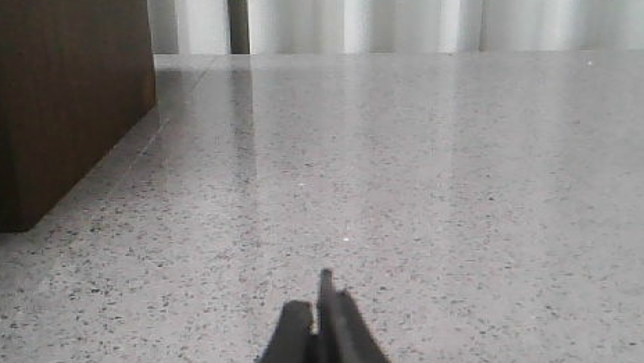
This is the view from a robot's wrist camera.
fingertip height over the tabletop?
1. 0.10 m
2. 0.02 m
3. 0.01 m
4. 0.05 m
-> 1
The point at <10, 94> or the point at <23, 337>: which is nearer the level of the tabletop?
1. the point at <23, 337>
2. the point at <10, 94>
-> 1
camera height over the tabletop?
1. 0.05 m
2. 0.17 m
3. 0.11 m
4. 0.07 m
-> 2
